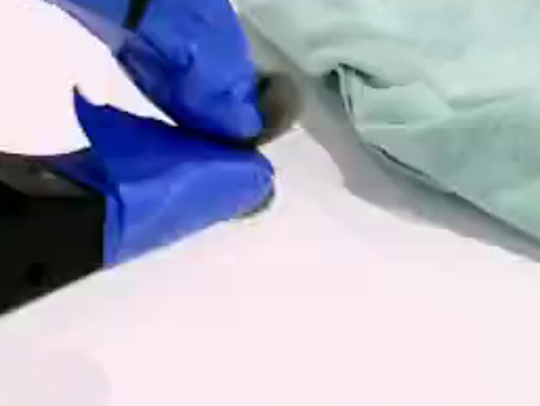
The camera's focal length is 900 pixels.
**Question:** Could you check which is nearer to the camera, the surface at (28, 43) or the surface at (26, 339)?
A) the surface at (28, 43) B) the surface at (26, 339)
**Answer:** B) the surface at (26, 339)

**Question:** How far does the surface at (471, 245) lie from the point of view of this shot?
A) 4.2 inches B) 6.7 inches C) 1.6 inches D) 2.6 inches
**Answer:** B) 6.7 inches

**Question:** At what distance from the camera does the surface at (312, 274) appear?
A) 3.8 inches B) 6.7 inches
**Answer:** B) 6.7 inches

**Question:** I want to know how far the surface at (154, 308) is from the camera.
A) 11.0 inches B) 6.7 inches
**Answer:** B) 6.7 inches

